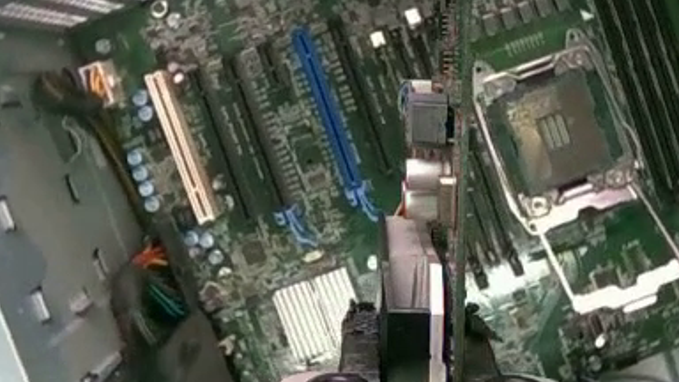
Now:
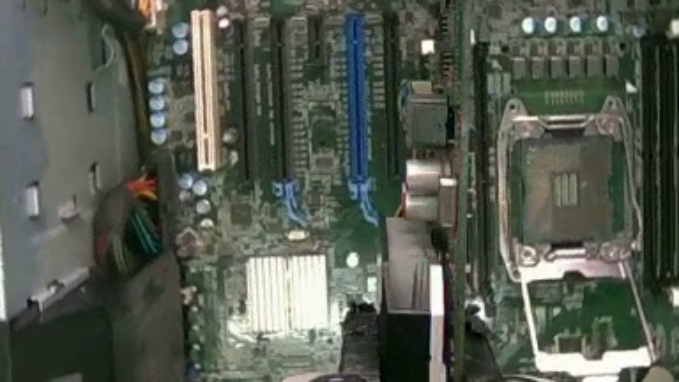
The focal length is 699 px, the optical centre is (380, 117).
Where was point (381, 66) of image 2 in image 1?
[340, 71]
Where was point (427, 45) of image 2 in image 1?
[376, 37]
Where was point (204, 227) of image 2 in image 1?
[223, 276]
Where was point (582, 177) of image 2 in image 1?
[567, 115]
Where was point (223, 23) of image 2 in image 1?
[178, 78]
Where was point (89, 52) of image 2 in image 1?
[55, 147]
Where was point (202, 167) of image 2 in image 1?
[202, 220]
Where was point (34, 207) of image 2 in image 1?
[43, 311]
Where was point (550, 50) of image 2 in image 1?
[498, 3]
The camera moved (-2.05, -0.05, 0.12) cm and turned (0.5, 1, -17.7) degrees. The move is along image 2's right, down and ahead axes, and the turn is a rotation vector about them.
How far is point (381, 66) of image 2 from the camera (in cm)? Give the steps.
In image 1: (340, 71)
Lens distortion: small
Corrected for the turn = (340, 71) rotated by (-0.5, -1, 17.7) degrees = (343, 65)
Disparity in x = 343 - 381 = -38 px
Pixels from centre = 343 - 380 = -37 px
Depth = (focal length * move right - pixels from centre * move ahead) / disparity = (699 * (-2.05) - (-37) * 0.12) / (-38) = (-1432.95 - (-4.44)) / (-38) = -1428.51 / (-38) = 37.6 cm
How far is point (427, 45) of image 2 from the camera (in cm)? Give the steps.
In image 1: (376, 37)
Lens distortion: small
Corrected for the turn = (376, 37) rotated by (-0.5, -1, 17.7) degrees = (388, 44)
Disparity in x = 388 - 427 = -39 px
Pixels from centre = 388 - 380 = 8 px
Depth = (focal length * move right - pixels from centre * move ahead) / disparity = (699 * (-2.05) - 8 * 0.12) / (-39) = (-1432.95 - 0.96) / (-39) = -1433.91 / (-39) = 36.8 cm
